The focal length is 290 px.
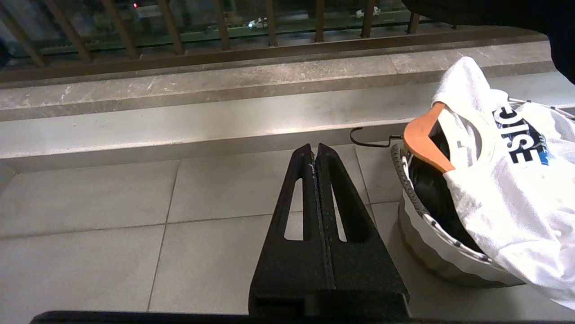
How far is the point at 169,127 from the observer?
2.899 feet

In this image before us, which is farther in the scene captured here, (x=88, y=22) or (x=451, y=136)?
(x=88, y=22)

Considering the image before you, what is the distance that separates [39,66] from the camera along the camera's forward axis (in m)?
0.771

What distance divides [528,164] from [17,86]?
120.0 cm

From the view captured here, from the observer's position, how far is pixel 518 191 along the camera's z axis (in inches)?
17.86

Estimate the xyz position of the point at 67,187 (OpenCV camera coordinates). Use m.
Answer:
(-0.704, 0.073, 0.919)

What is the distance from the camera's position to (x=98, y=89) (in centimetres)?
77.6

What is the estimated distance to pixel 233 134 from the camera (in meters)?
0.921

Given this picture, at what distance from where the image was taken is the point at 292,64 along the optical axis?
0.801 m

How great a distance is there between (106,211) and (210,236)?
0.337 metres

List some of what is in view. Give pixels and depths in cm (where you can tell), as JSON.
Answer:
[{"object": "wooden hanger", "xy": [422, 139]}, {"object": "laundry basket", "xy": [431, 252], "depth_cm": 55.9}]

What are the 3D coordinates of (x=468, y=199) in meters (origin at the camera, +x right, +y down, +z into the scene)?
(0.286, 0.055, 0.470)

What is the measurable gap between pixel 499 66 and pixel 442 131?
363mm

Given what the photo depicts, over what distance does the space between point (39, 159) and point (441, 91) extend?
46.08 inches

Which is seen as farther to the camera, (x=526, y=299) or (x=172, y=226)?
(x=172, y=226)

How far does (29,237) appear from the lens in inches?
31.99

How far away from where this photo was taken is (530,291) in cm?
64.4

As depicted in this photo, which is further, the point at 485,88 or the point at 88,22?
the point at 88,22
